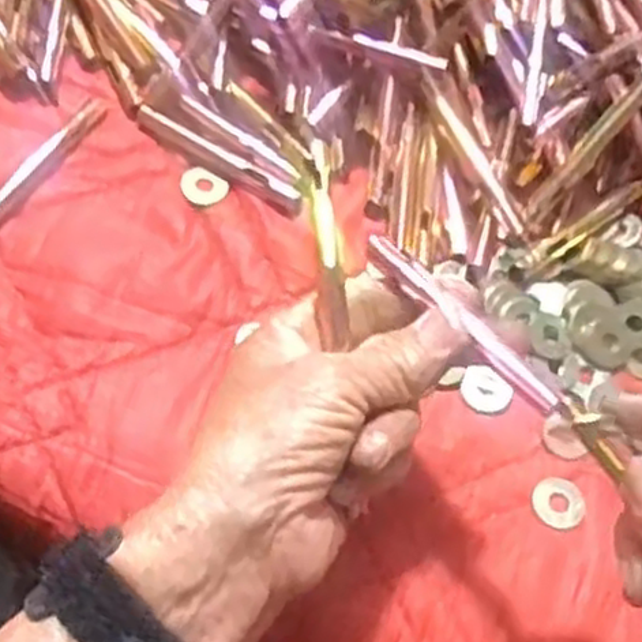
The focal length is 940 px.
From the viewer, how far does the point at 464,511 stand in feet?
1.271

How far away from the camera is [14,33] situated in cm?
45.1

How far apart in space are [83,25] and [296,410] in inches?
10.49

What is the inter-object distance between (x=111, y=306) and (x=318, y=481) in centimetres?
15.9

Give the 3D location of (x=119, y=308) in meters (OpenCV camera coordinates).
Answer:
(-0.088, -0.005, 0.410)

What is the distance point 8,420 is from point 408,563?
0.569 feet

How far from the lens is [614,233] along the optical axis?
0.455 metres

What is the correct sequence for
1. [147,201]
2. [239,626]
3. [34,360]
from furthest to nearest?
[147,201], [34,360], [239,626]

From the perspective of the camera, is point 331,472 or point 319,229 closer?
point 331,472

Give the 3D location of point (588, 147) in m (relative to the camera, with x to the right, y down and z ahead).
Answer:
(0.122, -0.079, 0.448)

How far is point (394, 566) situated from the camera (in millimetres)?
379

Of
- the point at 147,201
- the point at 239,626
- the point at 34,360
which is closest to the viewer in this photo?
the point at 239,626

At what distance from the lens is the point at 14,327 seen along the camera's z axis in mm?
400

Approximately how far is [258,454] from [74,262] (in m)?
0.174

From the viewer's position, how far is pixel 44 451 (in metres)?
0.376

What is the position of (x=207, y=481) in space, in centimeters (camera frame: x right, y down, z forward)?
(-3.4, 4.9, 28.3)

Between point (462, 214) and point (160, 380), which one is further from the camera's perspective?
point (462, 214)

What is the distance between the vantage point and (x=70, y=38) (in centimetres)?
46.2

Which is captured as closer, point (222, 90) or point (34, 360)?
point (34, 360)

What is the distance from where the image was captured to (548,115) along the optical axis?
45.7 cm

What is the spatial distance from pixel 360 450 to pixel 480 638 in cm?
11.3

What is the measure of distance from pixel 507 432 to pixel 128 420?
0.161 meters

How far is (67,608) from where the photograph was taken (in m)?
0.272
